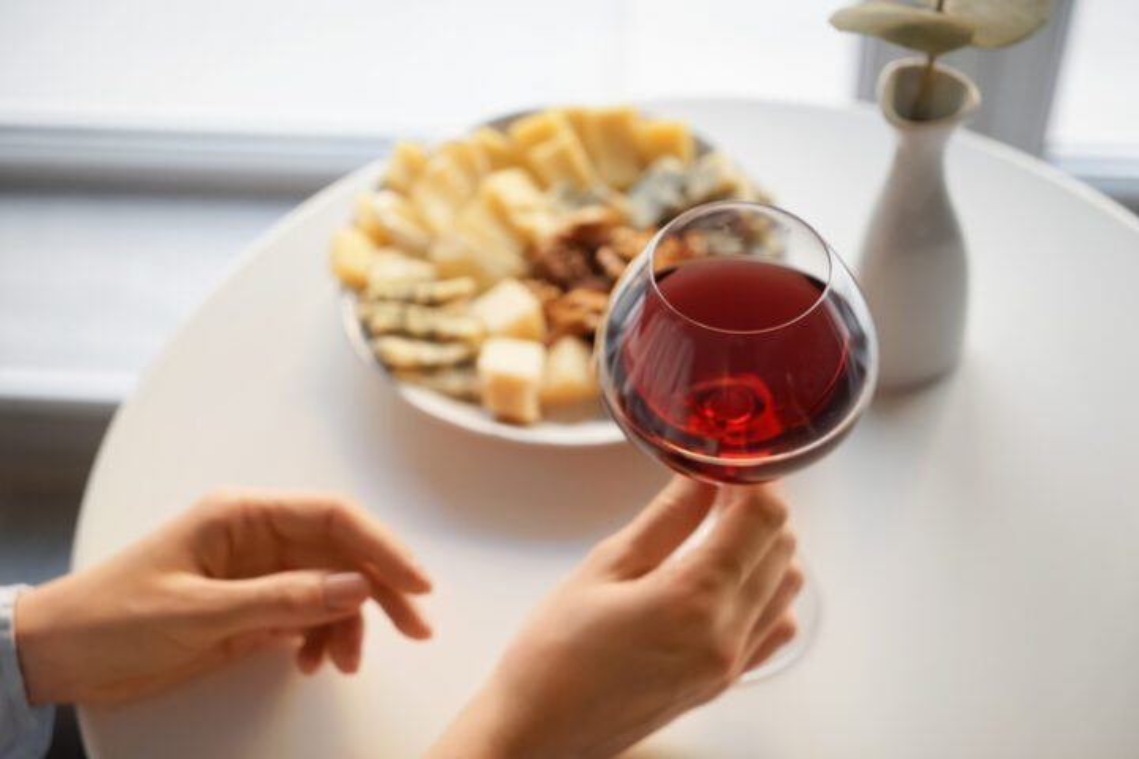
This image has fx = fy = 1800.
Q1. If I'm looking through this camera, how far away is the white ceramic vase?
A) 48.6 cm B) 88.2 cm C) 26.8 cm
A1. B

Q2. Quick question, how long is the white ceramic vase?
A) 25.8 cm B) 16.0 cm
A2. B

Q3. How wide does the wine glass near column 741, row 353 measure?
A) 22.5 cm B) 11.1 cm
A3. B

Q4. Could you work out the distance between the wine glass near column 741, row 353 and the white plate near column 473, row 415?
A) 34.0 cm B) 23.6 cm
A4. B

